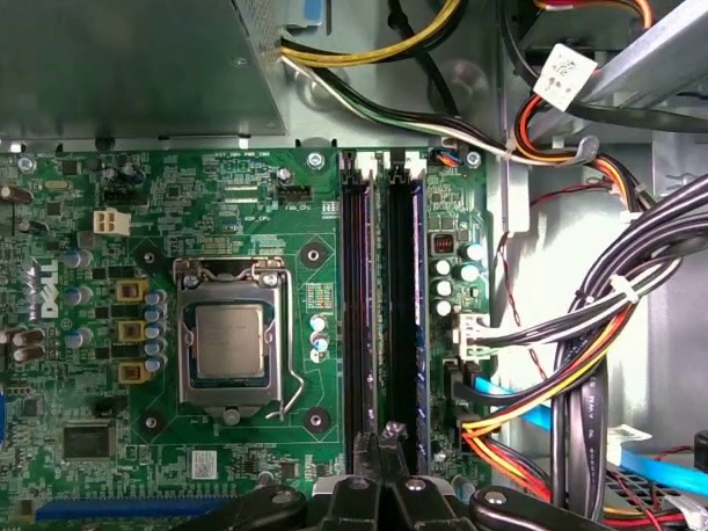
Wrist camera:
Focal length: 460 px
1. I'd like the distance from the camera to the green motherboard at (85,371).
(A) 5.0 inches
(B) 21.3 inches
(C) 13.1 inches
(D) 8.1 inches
D
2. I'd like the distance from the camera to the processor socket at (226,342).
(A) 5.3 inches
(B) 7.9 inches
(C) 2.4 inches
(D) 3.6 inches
B
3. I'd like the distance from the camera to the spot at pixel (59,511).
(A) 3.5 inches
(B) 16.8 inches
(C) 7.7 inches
C
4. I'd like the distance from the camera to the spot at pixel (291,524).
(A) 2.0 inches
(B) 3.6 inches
B
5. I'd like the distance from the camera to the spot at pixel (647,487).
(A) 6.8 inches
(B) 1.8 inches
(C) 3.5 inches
A
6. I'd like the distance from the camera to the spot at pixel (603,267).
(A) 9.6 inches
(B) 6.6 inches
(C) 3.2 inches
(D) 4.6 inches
B
